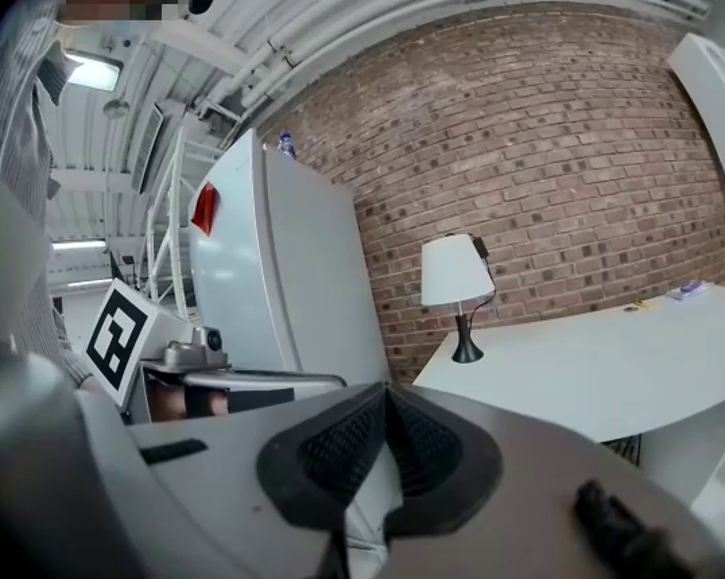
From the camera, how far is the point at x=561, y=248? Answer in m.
about 0.583 m
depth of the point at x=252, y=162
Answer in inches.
about 18.2 in
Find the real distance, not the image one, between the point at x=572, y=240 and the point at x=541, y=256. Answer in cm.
about 15.6 cm
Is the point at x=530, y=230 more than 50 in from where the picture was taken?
no
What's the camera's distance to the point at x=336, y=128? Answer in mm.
about 1029 mm
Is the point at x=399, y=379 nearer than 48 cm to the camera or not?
no
